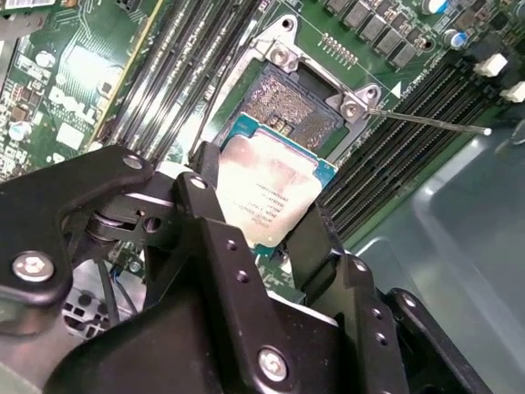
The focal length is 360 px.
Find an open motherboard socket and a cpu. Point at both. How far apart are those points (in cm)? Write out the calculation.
Open motherboard socket: at (293, 101), depth ≈ 19.0 cm
Cpu: at (274, 195), depth ≈ 15.1 cm
Gap in the image plane ≈ 5.4 cm
Depth gap = 19.0 - 15.1 = 3.9 cm
Total distance = √(gap in the image plane² + depth gap²) = √(5.4² + 3.9²) = 6.7 cm
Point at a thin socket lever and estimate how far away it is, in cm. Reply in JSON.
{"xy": [425, 119], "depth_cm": 14.9}
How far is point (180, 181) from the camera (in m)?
0.114
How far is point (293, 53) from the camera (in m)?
0.176
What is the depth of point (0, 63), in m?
0.182
